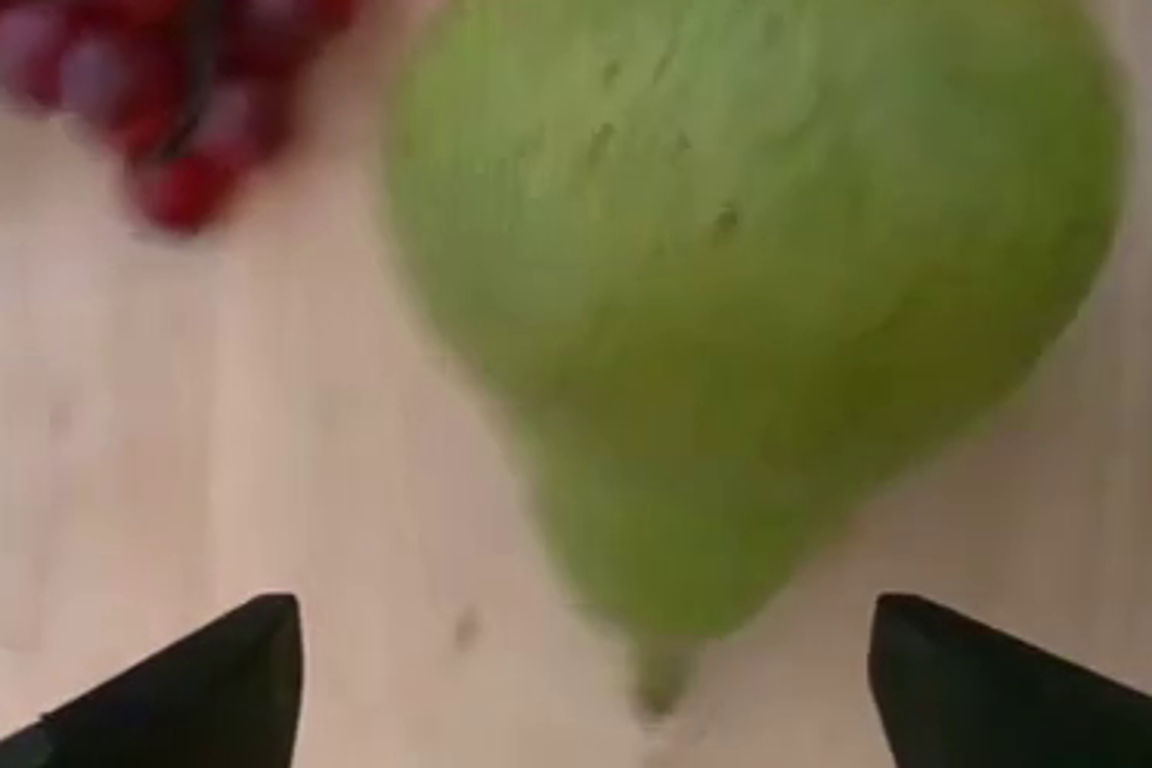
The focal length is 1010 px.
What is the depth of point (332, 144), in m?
0.18
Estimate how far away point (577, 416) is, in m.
0.10
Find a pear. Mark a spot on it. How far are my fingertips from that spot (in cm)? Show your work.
Where the fingertips would meet: at (596, 652), depth ≈ 11.0 cm
Pear: at (747, 252), depth ≈ 8.9 cm
Ahead = object depth - fingertip depth = 8.9 - 11.0 = -2.1 cm
Right of the fingertips ≈ 1.2 cm
Down from the fingertips ≈ -3.9 cm
Straight-line distance = √(ahead² + right² + down²) = √((-2.1)² + 1.2² + (-3.9)²) = 4.6 cm
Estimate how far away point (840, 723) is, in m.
0.15
